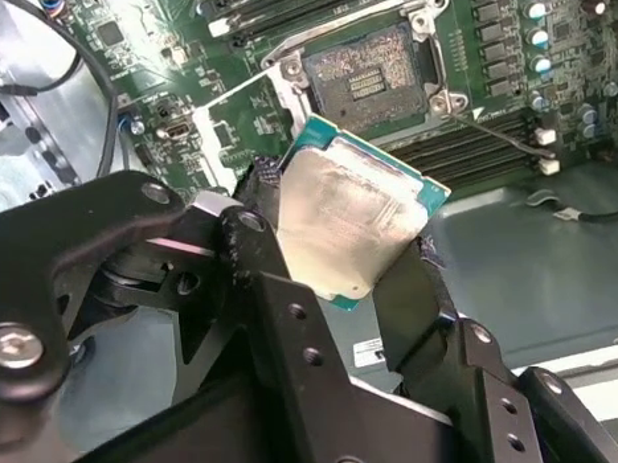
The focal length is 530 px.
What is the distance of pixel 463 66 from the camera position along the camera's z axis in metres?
0.291

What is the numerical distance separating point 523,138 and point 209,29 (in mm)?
186

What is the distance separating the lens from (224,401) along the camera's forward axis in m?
0.071

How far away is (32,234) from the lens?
7.7 centimetres

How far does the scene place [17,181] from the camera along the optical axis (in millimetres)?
241

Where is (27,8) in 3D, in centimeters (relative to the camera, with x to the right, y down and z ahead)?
(-14.2, -11.2, 26.6)

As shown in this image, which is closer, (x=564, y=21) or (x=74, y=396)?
(x=564, y=21)

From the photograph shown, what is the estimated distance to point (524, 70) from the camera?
0.293m

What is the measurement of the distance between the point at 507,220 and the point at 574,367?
0.396 feet

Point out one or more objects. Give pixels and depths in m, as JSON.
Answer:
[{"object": "cpu", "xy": [353, 221], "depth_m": 0.146}]

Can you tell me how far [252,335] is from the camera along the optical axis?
84mm

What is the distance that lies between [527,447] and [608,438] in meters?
0.027

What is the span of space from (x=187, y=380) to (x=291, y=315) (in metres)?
0.030

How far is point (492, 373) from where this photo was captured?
106 millimetres

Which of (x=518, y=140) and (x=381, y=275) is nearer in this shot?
(x=381, y=275)

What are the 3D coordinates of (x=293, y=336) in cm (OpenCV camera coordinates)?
(-0.2, 1.6, 8.0)

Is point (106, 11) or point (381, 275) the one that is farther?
point (106, 11)

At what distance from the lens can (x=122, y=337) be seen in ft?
1.131
